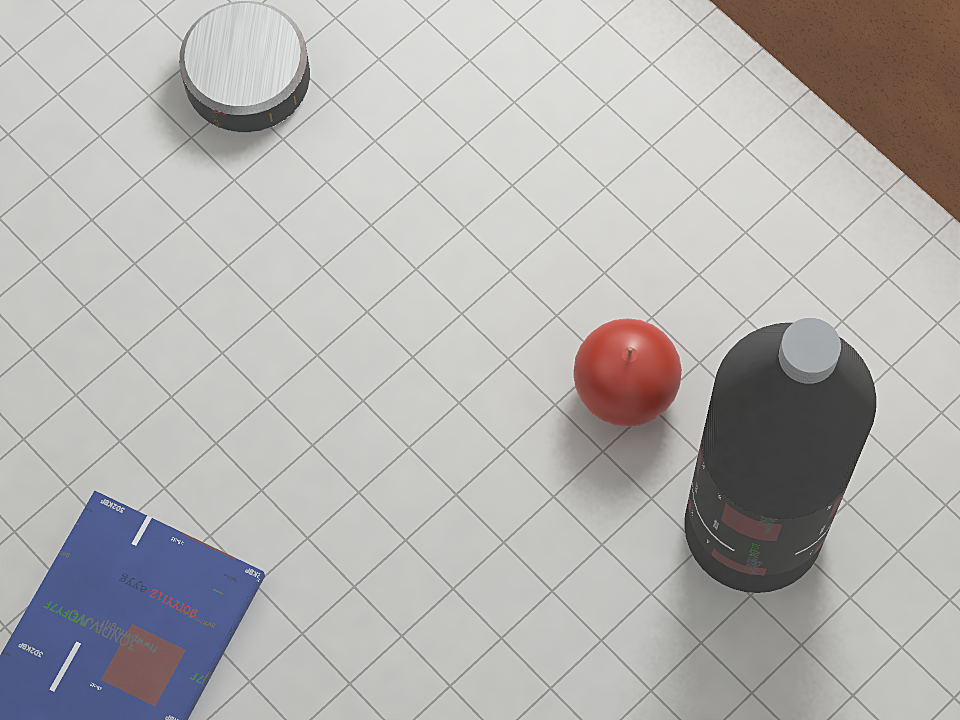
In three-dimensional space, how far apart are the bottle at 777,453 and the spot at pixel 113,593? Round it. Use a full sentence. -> distance from the bottle at 777,453 to the spot at pixel 113,593 is roughly 0.5 m
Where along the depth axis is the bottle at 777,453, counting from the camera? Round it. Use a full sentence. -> Looking through the camera, the bottle at 777,453 is about 1.3 m away.
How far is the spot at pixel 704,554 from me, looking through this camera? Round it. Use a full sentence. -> Relative to the camera, the spot at pixel 704,554 sits at a depth of 1.5 m.
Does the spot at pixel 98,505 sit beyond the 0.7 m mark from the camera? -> Yep
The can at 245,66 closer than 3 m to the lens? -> Yep
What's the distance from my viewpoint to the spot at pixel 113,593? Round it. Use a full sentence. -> The camera is separated from the spot at pixel 113,593 by 1.5 m.
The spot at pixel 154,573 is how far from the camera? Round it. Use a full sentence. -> From where the picture was taken, the spot at pixel 154,573 is about 1.5 m away.
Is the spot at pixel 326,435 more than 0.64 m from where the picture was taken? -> Yep
